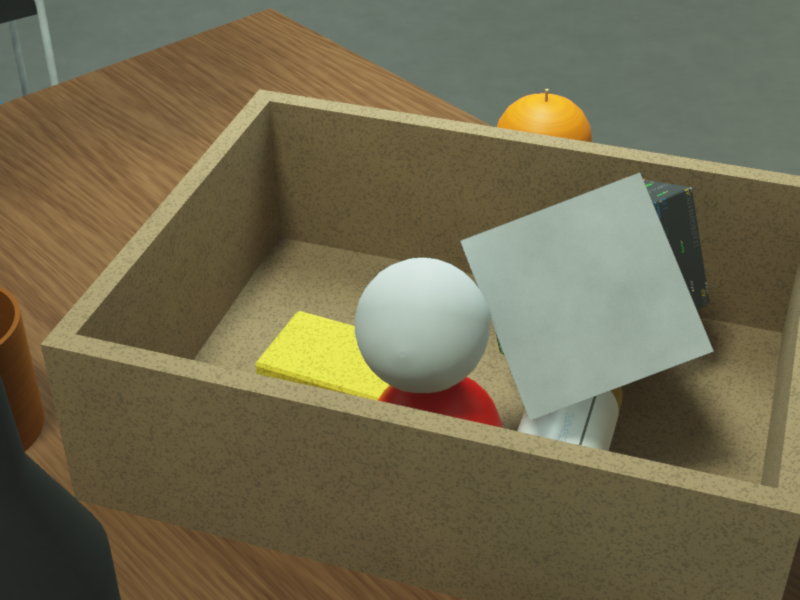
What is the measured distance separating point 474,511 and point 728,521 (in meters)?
0.128

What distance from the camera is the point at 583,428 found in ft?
2.398

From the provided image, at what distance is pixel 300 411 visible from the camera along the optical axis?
655 mm

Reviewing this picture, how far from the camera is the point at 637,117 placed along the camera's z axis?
2.356 m

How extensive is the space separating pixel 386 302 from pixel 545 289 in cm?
9.4

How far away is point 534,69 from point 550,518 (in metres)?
1.954

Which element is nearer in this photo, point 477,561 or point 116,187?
point 477,561

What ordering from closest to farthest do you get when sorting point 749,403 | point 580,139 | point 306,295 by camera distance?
1. point 749,403
2. point 306,295
3. point 580,139

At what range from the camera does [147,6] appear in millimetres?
2736

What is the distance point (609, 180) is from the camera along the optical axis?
0.852 meters

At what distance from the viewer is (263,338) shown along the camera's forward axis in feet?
2.874

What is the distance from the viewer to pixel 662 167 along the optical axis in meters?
0.834

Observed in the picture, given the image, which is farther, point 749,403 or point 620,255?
point 749,403

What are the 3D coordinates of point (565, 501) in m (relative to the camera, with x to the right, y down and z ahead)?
(0.082, 0.100, 0.633)

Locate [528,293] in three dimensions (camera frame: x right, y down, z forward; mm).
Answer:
(71, -4, 709)

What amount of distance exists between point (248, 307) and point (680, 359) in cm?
33.3

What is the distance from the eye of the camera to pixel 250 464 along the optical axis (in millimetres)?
692

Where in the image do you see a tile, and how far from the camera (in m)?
[586, 296], 0.706 m
